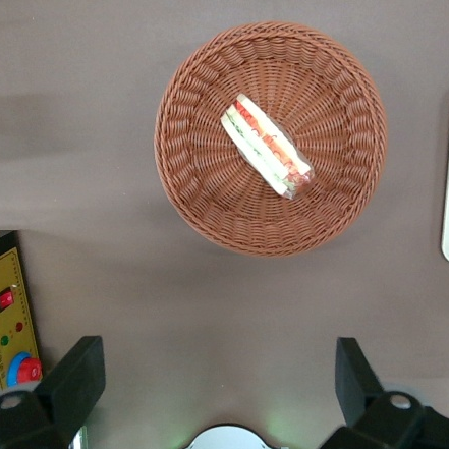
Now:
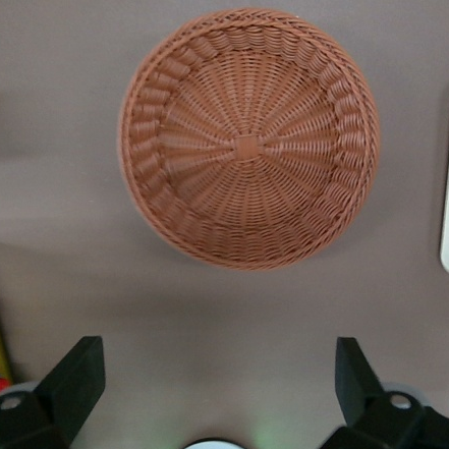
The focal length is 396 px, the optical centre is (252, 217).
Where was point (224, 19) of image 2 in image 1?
[252, 31]
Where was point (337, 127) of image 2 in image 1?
[348, 128]
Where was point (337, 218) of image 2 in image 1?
[348, 209]
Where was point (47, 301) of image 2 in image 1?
[77, 287]
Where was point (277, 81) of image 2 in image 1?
[296, 86]
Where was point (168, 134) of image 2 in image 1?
[197, 133]
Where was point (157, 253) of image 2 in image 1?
[182, 242]
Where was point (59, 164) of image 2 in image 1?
[96, 159]
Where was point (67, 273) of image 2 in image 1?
[98, 260]
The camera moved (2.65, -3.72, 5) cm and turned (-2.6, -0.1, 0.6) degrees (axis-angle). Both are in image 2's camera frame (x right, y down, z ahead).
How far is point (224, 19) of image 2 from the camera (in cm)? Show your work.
In image 1: (252, 31)
Lens distortion: small
Corrected for the turn = (252, 31) rotated by (2.6, 0.1, -0.6) degrees = (251, 9)
Disparity in x = 251 − 224 = 27 px
Pixels from centre = 251 − 252 = -1 px
Depth = (focal length × move right − pixels from centre × move ahead) ÷ disparity = (396 × 2.65 − (-1) × 5) ÷ 27 = (1049.4 − (-5)) ÷ 27 = 1054.4 ÷ 27 = 39.1 cm
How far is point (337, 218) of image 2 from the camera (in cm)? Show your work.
In image 1: (348, 209)
Lens distortion: small
Corrected for the turn = (348, 209) rotated by (2.6, 0.1, -0.6) degrees = (349, 190)
Disparity in y = 190 − 218 = -28 px
Pixels from centre = 190 − 217 = -27 px
Depth = (focal length × move down − pixels from centre × move ahead) ÷ disparity = (396 × (-3.72) − (-27) × 5) ÷ (-28) = (-1473.12 − (-135)) ÷ (-28) = -1338.12 ÷ (-28) = 47.8 cm
